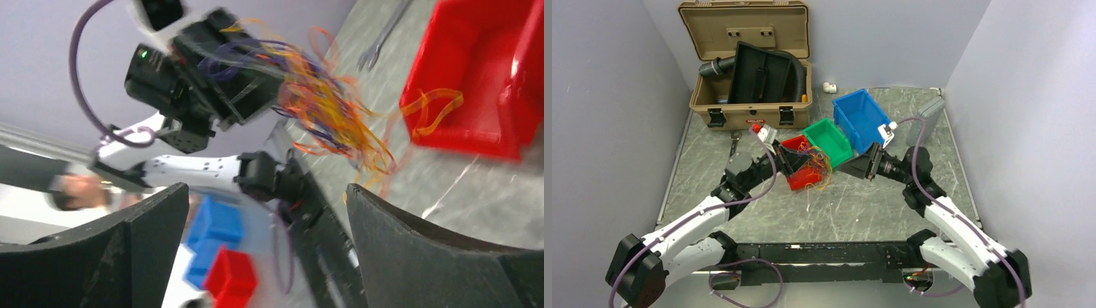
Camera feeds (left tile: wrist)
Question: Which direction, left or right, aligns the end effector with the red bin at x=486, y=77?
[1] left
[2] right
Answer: [2]

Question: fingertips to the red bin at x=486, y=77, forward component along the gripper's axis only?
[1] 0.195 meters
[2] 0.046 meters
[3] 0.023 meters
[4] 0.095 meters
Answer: [1]

